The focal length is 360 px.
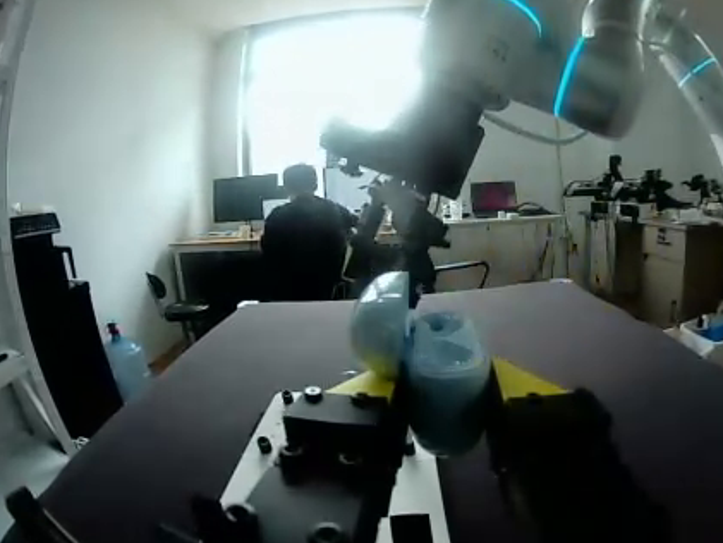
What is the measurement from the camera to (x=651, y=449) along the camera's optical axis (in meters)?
0.189

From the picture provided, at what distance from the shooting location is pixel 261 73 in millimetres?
2728

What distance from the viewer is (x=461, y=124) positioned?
242 mm

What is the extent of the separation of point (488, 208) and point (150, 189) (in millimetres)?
2470

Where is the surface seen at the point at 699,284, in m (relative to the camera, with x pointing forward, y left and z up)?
(1.186, -1.610, -0.130)

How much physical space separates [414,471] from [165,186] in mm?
2702

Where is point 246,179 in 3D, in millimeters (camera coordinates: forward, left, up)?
(2597, 897, 659)

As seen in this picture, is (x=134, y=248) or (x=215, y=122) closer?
(x=134, y=248)

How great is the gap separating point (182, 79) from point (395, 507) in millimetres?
3086

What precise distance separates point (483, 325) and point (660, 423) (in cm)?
31.7

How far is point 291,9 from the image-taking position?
7.802ft

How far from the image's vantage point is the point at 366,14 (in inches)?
97.29

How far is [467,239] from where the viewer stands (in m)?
2.591

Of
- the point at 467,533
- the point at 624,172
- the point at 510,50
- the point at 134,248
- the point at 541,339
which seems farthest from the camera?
the point at 624,172

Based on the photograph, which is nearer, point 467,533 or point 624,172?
point 467,533

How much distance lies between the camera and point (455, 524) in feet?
0.615

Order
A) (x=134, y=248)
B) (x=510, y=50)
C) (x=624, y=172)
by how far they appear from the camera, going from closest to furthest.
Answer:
(x=510, y=50) → (x=134, y=248) → (x=624, y=172)

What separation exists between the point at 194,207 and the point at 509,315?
2790 mm

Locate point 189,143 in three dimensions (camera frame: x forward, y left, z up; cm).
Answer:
(259.1, 145.5, 95.9)

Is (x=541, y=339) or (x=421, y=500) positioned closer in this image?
(x=421, y=500)

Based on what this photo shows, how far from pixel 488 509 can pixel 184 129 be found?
3.035 meters

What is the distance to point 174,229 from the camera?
249.3 centimetres

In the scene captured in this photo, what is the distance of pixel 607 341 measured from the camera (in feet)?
1.258
